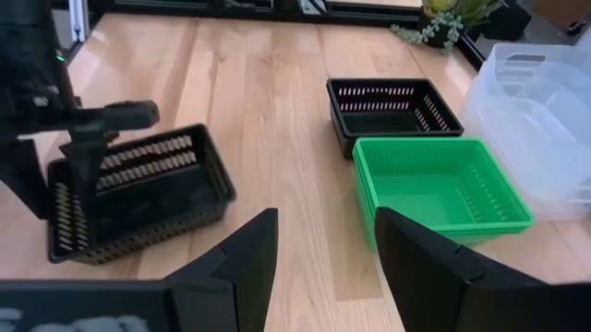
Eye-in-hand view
**Could you estimate how far the black basket @ x=164, y=195 is from the fingertips of the gripper, in metres? Round it.**
About 0.28 m.

**Give the depth of the green basket @ x=434, y=178 relative to the camera. Report lengths in metres. Round it.**
About 0.37 m.

**lateral delta fingertips to the green basket @ x=434, y=178
Report lengths in metres. Round it.**
0.16 m right.

